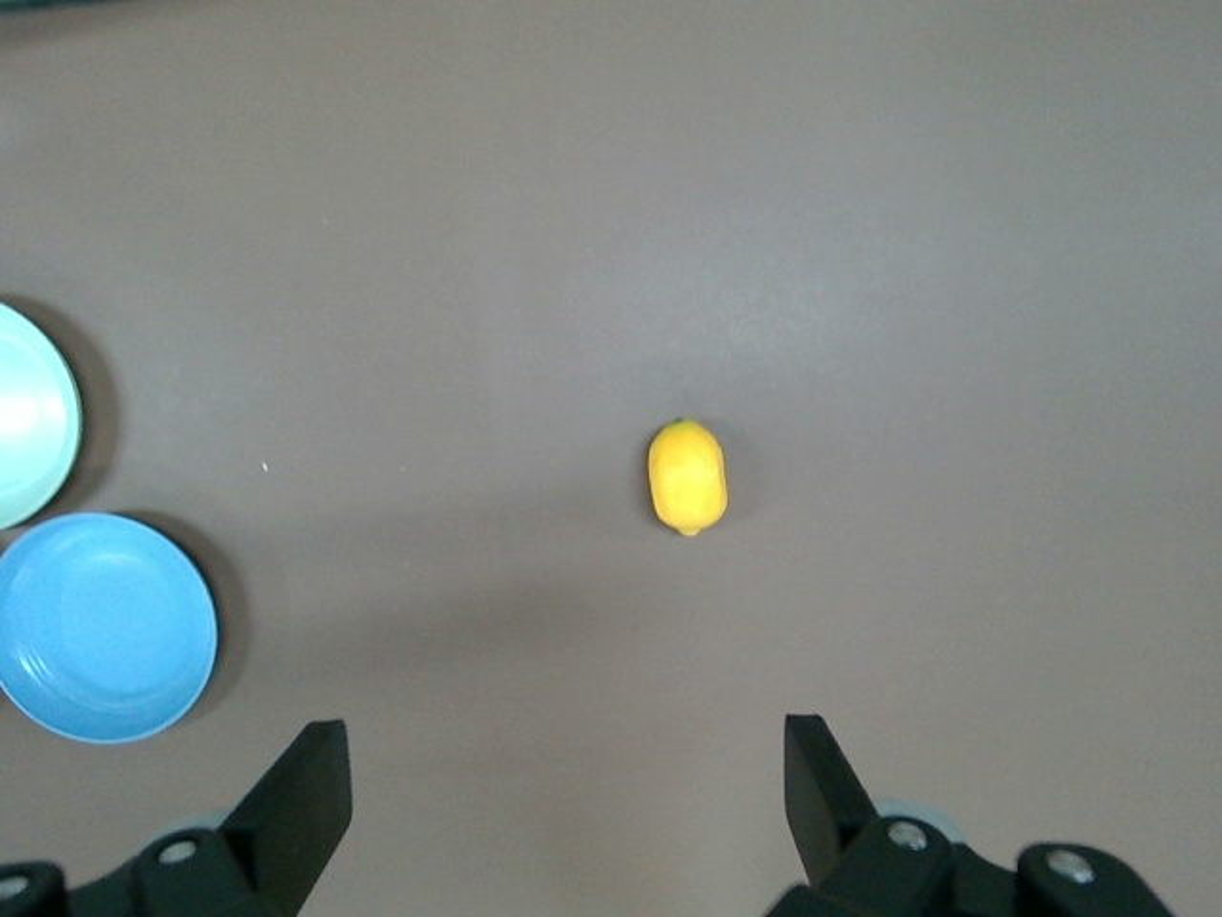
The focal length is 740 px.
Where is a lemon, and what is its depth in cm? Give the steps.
Pixel: (684, 453)
Edges: (680, 419), (694, 533)
Size in pixels = √((694 - 680)² + (533 - 419)²) = 115 px
True size ≈ 8.9 cm
Depth = focal length · true size / size in pixels = 740 · 8.9 / 115 = 57.3 cm
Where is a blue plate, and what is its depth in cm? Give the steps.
Pixel: (107, 612)
Edges: (108, 516), (108, 742)
Size in pixels = 742 - 516 = 226 px
True size ≈ 19.6 cm
Depth = focal length · true size / size in pixels = 740 · 19.6 / 226 = 64.2 cm
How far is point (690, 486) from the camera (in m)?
0.562
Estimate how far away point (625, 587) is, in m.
0.628
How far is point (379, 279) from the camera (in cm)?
60.7
